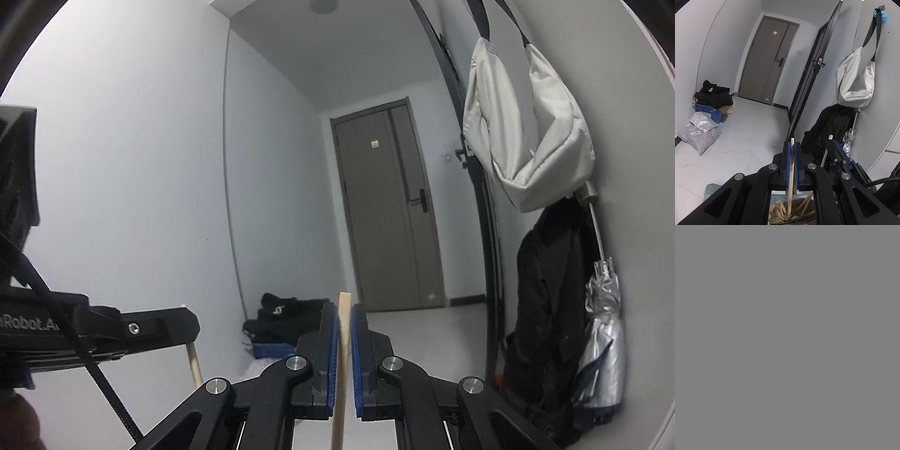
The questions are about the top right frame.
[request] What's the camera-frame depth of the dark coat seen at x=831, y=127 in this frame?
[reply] That's 44 centimetres.
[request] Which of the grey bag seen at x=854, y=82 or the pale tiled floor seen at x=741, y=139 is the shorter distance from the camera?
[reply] The closer one is the grey bag.
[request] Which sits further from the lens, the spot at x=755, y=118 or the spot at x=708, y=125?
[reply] My answer is the spot at x=755, y=118.
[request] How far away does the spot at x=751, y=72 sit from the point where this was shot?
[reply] Roughly 219 centimetres.
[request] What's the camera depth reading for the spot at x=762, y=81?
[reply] 229 centimetres, roughly.
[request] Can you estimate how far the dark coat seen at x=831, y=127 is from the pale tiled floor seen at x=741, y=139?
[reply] About 100 centimetres, straight-line.
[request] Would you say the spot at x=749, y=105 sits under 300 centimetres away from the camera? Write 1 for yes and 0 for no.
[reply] 1
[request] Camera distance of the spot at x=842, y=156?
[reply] Approximately 14 centimetres.
